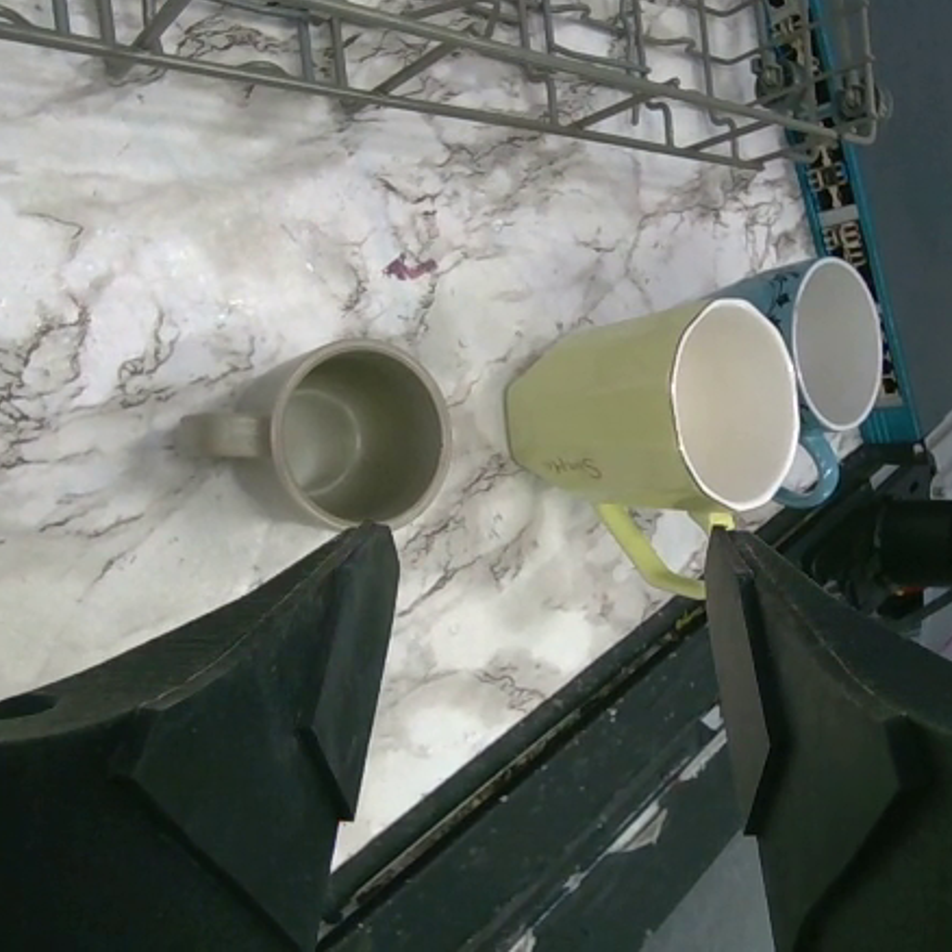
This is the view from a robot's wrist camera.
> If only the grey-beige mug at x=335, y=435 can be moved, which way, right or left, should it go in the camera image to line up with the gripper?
Right.
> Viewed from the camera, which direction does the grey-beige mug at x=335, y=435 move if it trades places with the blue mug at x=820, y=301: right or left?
Right.
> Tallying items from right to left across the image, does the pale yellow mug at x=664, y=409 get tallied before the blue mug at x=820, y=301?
No.
